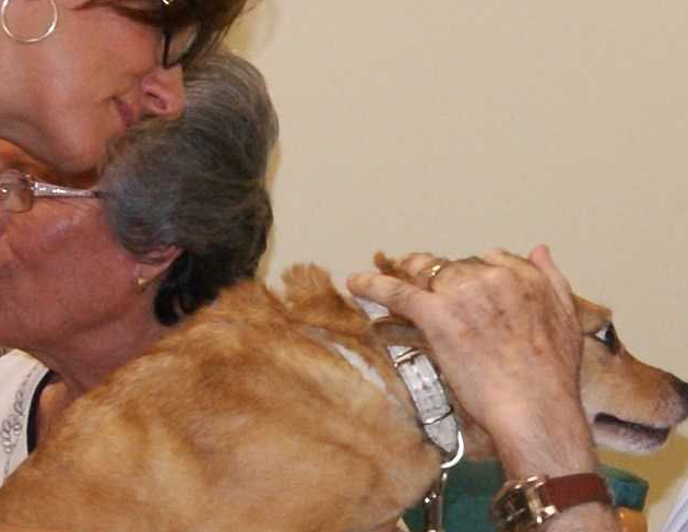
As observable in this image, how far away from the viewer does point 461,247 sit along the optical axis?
2842 mm

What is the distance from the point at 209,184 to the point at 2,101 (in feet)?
2.42

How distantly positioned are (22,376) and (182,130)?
47 cm

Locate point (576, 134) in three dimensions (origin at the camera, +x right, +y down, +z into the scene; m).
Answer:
(0.38, -0.22, 2.84)

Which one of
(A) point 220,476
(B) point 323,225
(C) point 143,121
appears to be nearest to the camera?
(A) point 220,476

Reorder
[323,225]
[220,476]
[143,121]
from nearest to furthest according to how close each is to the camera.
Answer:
[220,476]
[143,121]
[323,225]

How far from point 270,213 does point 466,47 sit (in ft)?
2.24

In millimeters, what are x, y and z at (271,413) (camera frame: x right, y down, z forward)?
(-78, 158, 1798)

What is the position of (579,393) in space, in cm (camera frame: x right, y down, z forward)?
(23, 13, 167)

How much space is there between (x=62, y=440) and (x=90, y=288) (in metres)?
0.42

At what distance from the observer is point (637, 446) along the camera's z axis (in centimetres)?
203

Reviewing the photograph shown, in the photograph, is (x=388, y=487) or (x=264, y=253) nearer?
(x=388, y=487)

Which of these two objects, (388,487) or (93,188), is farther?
(93,188)

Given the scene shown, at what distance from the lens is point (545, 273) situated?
65.7 inches

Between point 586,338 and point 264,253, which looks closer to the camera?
point 586,338

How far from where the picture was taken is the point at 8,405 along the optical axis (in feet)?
7.66

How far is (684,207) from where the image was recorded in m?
2.87

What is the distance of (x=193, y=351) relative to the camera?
188 cm

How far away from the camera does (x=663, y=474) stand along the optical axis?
2.97 metres

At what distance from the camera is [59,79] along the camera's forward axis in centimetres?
144

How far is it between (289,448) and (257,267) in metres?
0.57

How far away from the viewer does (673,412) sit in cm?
203

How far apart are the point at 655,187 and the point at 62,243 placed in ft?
3.68
